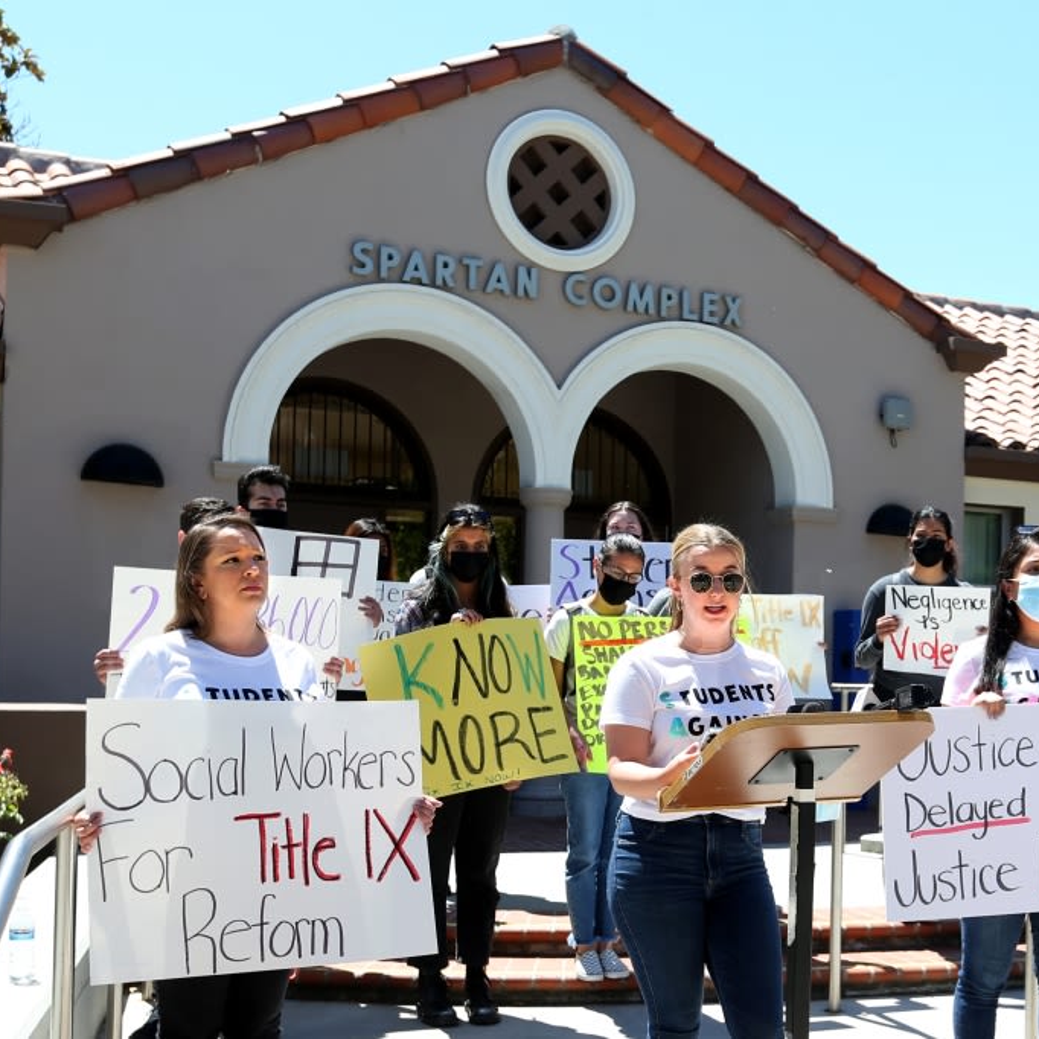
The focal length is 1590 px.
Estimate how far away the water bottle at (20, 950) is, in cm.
552.0
